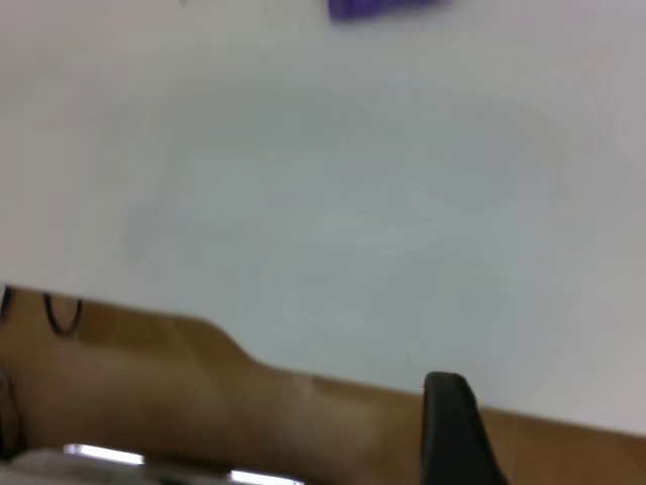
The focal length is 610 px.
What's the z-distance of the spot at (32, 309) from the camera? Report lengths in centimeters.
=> about 48.5 cm
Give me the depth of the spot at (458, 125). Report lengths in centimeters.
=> about 46.6 cm
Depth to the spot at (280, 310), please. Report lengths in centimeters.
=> about 44.5 cm
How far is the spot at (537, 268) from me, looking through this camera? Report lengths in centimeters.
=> about 44.1 cm
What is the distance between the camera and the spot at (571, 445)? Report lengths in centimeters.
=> about 44.4 cm
